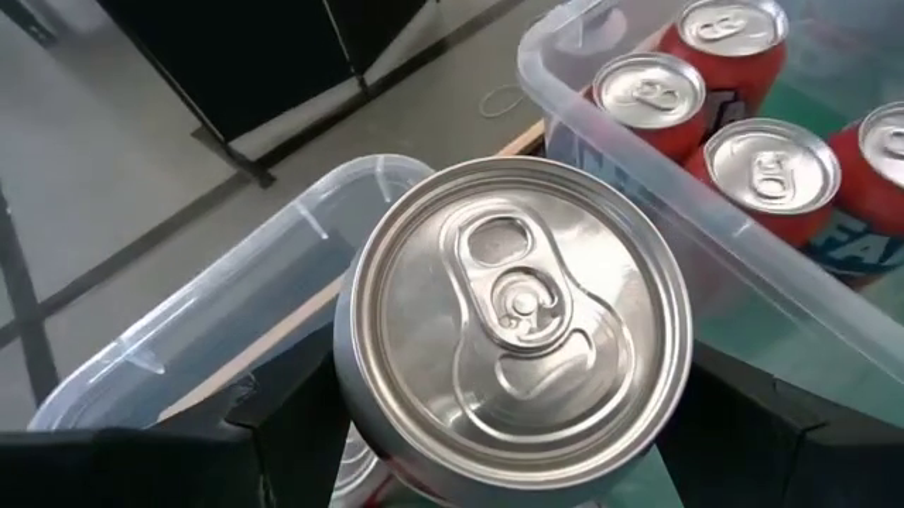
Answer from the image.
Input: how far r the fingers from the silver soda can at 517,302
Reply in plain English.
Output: 3.1 centimetres in a straight line.
